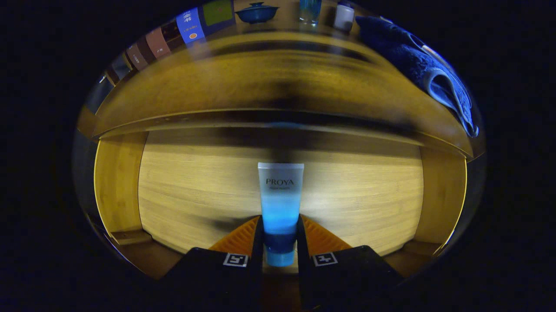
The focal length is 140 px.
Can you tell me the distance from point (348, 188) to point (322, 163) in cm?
4.3

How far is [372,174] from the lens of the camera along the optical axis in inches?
5.32

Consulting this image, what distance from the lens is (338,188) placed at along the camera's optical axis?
5.21 inches

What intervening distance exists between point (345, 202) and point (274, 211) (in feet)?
0.252

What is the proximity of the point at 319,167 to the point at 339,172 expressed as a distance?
2.1 centimetres

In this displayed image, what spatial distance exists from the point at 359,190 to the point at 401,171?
75 millimetres

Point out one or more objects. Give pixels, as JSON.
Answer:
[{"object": "open drawer", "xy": [195, 186]}, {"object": "blue cosmetic tube", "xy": [280, 203]}]

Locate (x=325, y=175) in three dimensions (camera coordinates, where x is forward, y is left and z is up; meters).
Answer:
(0.131, -0.043, -0.015)

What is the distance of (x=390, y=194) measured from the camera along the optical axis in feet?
0.443

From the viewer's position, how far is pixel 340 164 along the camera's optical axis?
13.2 centimetres

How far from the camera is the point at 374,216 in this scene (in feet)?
0.440

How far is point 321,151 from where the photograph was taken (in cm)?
13.0

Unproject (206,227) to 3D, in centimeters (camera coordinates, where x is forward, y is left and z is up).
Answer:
(13.4, 8.8, -8.9)

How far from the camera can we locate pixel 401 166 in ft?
0.437

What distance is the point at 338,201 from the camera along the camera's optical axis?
0.133 metres
